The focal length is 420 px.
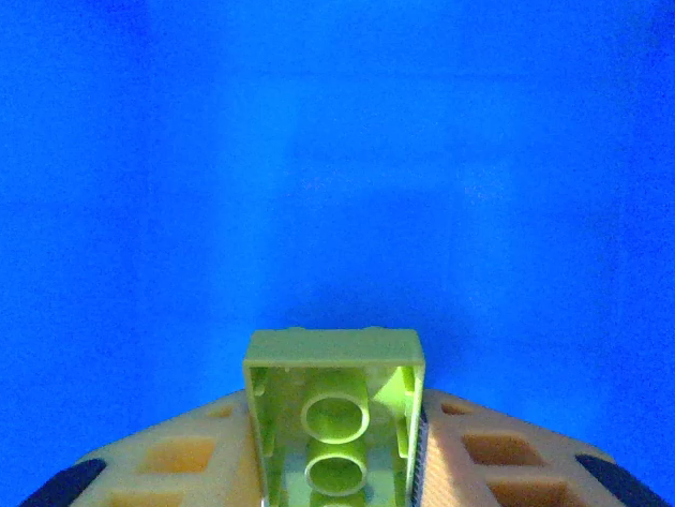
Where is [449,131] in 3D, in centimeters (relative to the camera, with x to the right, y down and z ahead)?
(2.9, -3.2, 11.0)

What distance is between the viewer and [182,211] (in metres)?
0.12

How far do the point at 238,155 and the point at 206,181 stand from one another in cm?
1.2

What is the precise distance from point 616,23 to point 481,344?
0.285 ft

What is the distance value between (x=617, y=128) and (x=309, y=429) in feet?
0.33

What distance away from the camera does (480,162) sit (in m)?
0.11

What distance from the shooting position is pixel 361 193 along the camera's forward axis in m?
0.11

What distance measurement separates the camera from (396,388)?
0.258ft

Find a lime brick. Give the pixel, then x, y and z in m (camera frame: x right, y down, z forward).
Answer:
(334, 367), at (0.000, 0.019, 0.072)

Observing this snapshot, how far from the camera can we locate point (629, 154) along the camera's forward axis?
0.10 m

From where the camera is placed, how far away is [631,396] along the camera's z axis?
0.10m

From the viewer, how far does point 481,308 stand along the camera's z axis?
11.2 centimetres

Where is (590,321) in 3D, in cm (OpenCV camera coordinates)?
(6.6, 1.7, 10.9)

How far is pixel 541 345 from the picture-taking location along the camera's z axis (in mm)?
111

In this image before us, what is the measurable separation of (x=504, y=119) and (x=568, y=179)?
22 millimetres
